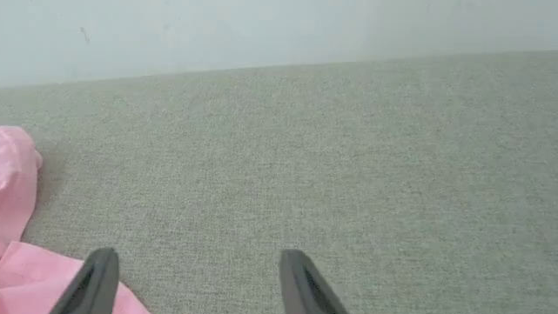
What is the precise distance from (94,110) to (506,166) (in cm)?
30.1

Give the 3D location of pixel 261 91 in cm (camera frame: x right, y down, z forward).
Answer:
(-1.6, -5.3, 36.8)

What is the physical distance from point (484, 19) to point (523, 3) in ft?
0.127

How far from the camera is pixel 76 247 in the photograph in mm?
218

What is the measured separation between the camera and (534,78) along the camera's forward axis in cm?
37.9

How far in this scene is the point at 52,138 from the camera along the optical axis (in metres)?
0.309

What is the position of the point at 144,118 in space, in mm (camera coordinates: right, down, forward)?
(-106, -31, 331)

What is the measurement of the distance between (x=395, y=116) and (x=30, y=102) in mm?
314

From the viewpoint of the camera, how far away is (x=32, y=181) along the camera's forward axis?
247mm

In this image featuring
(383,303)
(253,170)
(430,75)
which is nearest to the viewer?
(383,303)

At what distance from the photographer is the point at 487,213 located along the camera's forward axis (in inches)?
9.66

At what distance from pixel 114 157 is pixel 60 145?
0.051 metres

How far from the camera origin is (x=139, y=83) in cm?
40.0

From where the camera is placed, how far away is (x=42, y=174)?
27.2cm

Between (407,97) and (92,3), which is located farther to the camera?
(92,3)

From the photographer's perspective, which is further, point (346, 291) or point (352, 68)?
point (352, 68)

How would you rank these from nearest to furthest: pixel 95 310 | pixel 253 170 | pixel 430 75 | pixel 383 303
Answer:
1. pixel 95 310
2. pixel 383 303
3. pixel 253 170
4. pixel 430 75

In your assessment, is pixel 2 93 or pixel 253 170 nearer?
pixel 253 170

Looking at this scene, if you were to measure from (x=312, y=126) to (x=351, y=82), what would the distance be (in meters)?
0.084

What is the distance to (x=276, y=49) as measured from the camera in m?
0.555

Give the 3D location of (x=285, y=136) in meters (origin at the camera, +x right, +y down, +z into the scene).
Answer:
(0.003, -0.013, 0.302)

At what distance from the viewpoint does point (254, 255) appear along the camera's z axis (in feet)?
0.713

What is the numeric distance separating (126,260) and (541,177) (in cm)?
23.8
